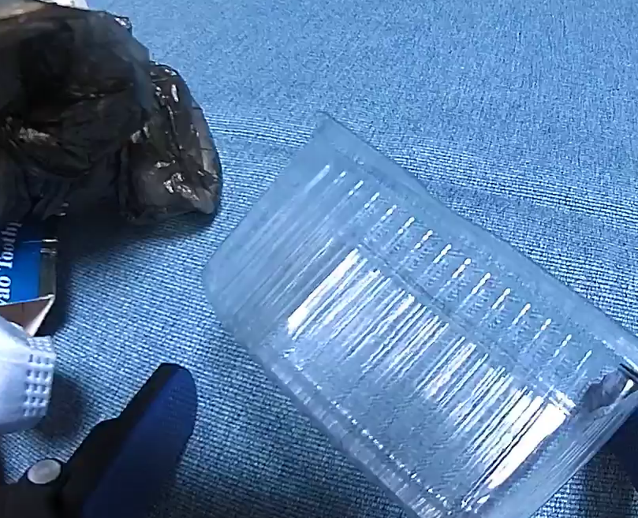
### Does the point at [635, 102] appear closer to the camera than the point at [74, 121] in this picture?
no

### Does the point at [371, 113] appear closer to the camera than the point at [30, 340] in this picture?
no

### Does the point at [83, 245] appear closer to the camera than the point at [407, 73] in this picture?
yes

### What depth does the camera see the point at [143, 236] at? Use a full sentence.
The camera sees the point at [143, 236] at a depth of 15.0cm.

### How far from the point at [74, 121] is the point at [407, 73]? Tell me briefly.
Straight-line distance, the point at [407, 73] to the point at [74, 121]: 13.0cm.

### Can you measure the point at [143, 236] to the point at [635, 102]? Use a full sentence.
In the real scene, the point at [143, 236] and the point at [635, 102] are separated by 19.3cm, point to point.

